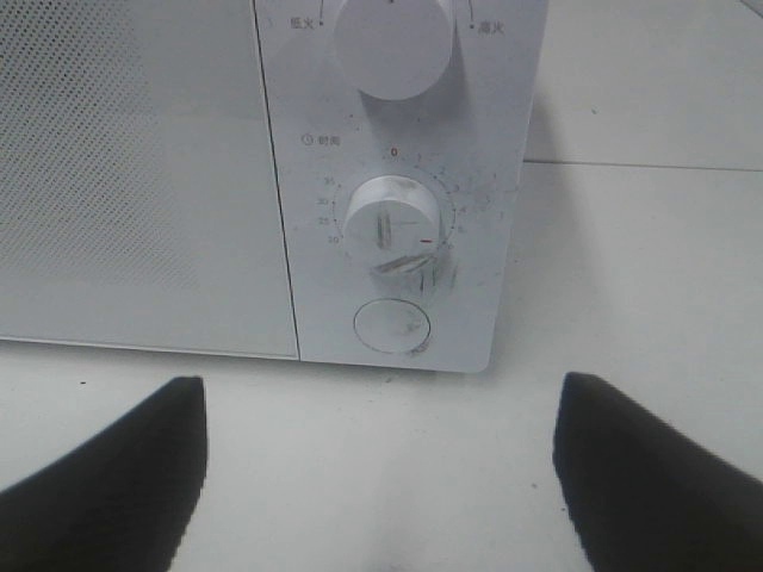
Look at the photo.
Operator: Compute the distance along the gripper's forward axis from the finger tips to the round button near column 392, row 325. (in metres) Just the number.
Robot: 0.146
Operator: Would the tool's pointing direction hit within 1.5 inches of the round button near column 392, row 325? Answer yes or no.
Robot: no
